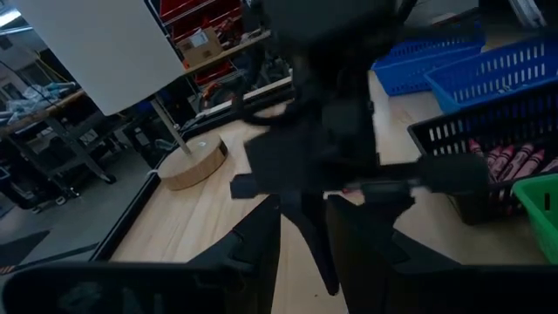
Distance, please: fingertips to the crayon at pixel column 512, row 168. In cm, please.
24.6 cm
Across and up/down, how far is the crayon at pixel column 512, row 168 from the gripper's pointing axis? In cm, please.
right 19.9 cm, then down 3.9 cm
